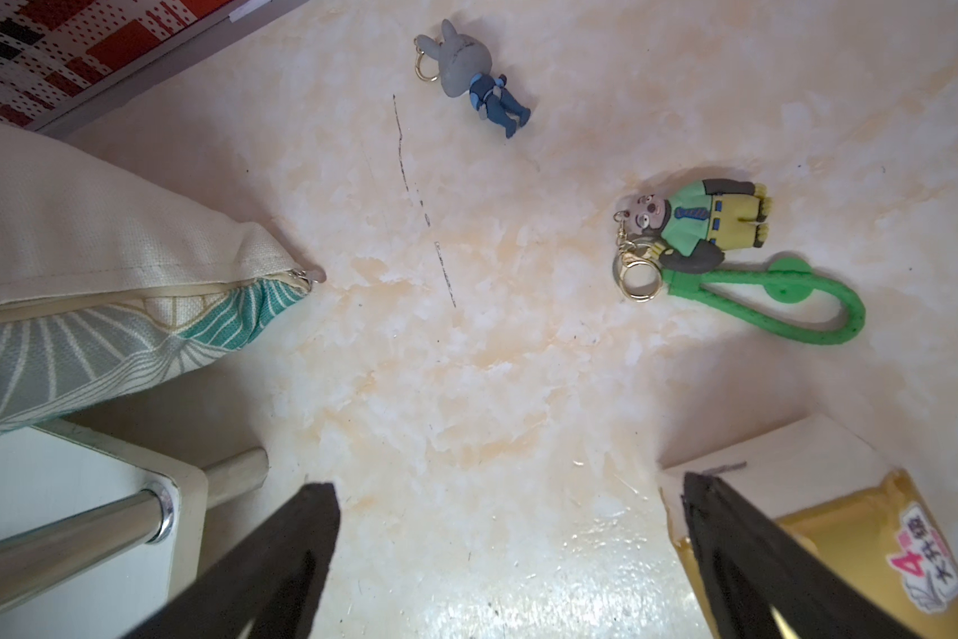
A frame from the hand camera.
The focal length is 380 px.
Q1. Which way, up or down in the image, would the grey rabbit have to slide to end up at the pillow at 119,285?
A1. down

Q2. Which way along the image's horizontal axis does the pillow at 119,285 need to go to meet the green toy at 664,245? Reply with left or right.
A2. right

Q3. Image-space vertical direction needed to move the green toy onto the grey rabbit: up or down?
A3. up

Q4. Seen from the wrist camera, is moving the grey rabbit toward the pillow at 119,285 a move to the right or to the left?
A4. left

